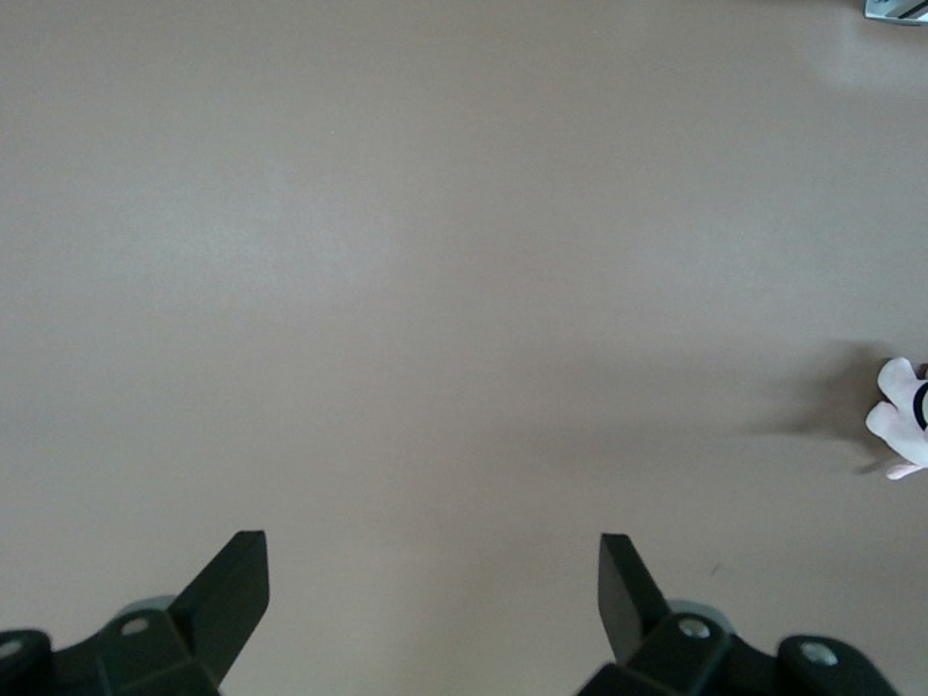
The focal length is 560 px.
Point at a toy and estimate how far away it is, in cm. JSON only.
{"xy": [896, 419], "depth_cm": 63.9}
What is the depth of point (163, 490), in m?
0.65
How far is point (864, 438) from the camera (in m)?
0.67
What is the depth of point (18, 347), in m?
0.62
